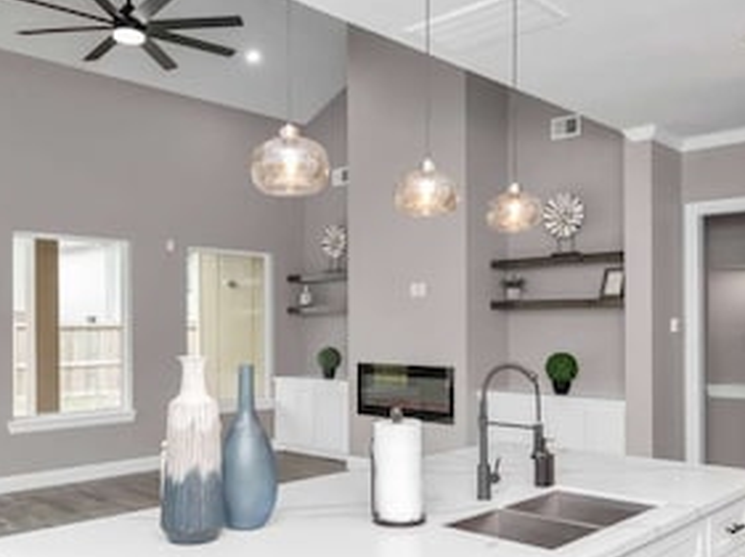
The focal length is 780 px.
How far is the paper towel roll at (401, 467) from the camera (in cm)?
204.3
